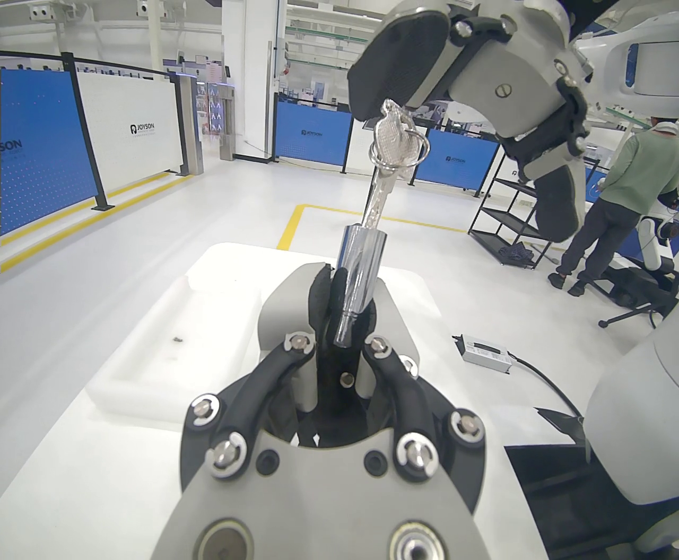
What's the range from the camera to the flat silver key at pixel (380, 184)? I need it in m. The flat silver key at pixel (380, 184) sits about 0.11 metres away.
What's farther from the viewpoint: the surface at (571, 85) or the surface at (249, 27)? Looks like the surface at (249, 27).
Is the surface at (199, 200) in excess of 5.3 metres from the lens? no
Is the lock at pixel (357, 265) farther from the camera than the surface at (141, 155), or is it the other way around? The surface at (141, 155) is the farther one.
